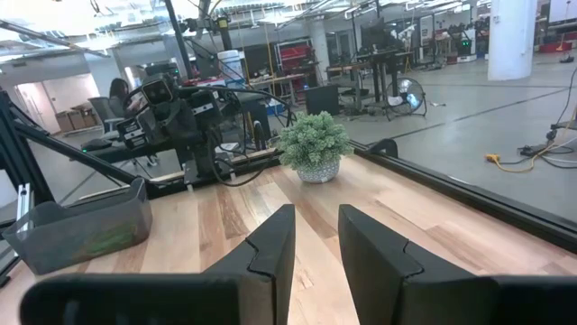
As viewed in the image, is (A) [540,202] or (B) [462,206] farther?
(A) [540,202]

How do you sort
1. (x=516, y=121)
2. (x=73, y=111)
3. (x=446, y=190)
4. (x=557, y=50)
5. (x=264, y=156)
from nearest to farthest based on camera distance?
(x=446, y=190), (x=264, y=156), (x=516, y=121), (x=73, y=111), (x=557, y=50)

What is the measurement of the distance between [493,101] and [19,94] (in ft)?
19.857

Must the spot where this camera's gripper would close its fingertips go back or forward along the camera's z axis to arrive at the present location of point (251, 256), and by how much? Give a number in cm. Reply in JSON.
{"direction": "back", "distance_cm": 4.3}

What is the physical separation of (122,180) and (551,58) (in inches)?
211.92

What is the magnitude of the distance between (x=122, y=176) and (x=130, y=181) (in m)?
0.020

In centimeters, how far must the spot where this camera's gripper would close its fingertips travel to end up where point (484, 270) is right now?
31.1

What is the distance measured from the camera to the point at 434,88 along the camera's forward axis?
4511 millimetres

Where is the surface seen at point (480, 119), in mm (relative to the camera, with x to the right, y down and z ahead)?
(2422, -564, 3676)

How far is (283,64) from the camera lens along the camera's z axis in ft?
13.364

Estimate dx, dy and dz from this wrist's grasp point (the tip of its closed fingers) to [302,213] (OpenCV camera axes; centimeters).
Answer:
(1.2, 6.7, 40.3)

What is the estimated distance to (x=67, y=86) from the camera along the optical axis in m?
3.621

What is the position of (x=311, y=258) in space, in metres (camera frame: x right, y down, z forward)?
(0.029, 0.126, 0.392)

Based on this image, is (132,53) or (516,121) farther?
(132,53)

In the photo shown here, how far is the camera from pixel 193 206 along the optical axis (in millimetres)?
622

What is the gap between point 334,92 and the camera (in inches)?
171.95

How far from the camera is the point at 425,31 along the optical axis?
168.39 inches

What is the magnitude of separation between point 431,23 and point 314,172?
15.396ft

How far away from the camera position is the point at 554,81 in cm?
384.3

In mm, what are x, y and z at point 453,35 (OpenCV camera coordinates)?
(2426, -1895, 4283)

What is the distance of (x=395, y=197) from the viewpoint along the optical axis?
511 mm

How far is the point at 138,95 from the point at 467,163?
2.787 m

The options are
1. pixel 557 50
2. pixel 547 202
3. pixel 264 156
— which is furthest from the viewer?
pixel 557 50

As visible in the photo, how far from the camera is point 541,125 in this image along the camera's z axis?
10.145 ft

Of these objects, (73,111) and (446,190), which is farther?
(73,111)

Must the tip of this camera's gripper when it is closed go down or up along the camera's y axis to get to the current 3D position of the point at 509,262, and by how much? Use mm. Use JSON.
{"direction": "down", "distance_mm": 92}

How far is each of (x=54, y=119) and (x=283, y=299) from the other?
185.06 inches
